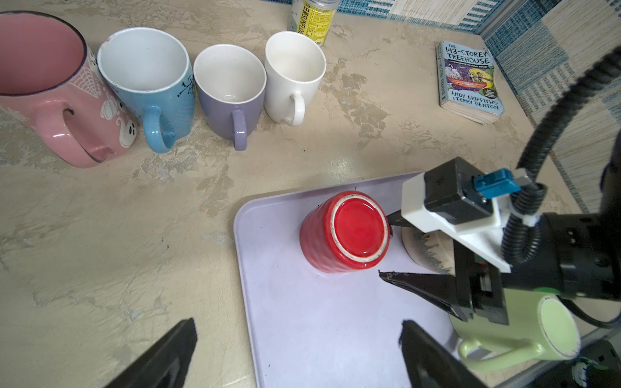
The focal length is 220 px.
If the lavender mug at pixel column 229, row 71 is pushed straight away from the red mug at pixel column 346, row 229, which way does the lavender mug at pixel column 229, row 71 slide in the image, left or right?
left
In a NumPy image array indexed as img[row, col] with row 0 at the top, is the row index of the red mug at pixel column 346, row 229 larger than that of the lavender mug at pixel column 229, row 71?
yes
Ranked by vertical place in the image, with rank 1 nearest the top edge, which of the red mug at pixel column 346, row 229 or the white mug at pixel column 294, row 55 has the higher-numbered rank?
the red mug
